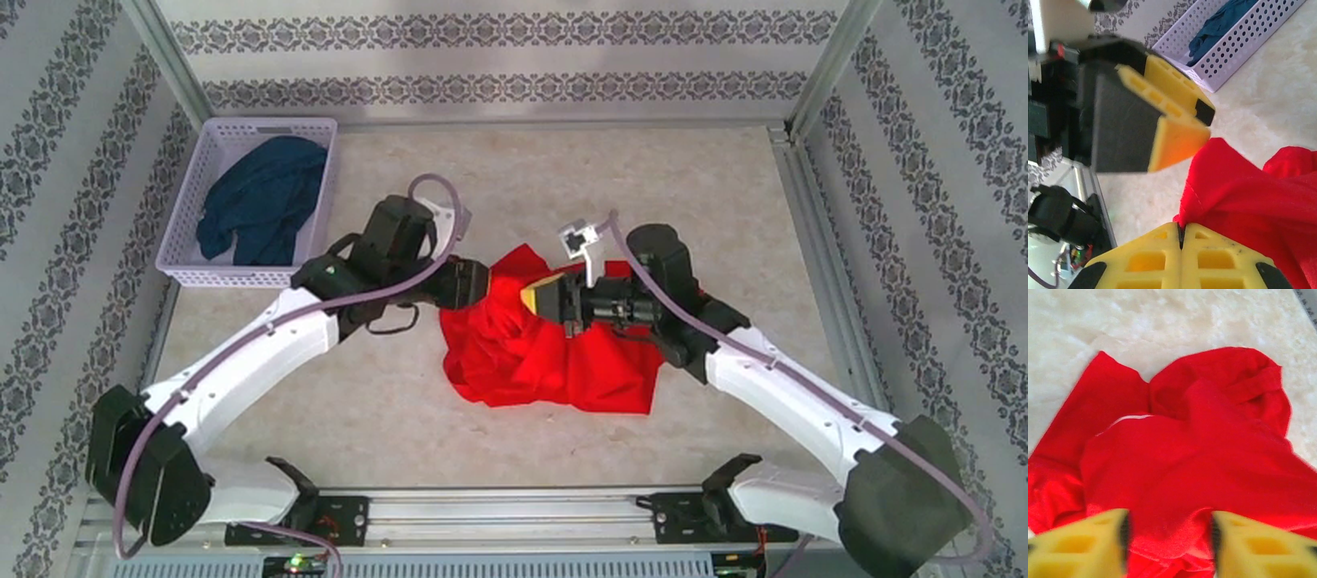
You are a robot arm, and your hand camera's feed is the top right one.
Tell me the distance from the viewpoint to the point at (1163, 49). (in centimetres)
Roughly 64.6 cm.

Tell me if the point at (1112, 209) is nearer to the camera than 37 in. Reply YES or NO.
YES.

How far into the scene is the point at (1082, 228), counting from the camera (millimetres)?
Roughly 444 mm.

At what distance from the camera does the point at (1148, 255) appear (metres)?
Roughly 0.071 m.

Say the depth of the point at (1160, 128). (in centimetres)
Roughly 11.7 cm.

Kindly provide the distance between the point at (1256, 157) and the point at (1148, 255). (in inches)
Roughly 12.2 in.

